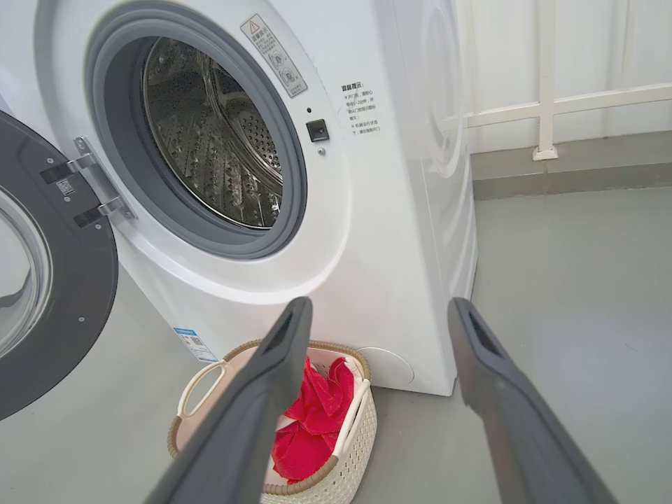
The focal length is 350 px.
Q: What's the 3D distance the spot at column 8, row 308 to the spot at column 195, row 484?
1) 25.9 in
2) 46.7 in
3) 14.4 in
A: 1)
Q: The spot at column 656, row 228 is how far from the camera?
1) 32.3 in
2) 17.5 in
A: 1)
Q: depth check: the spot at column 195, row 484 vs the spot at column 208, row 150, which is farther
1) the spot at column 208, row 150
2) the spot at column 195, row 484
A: 1)
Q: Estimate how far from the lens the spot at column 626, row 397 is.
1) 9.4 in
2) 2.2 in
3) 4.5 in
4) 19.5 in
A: 4)
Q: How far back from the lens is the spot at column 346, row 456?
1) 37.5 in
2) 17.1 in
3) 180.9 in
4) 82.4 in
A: 2)
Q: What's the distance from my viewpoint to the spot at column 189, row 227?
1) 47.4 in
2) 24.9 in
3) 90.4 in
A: 2)
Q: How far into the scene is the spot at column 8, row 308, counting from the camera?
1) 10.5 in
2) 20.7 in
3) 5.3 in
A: 2)
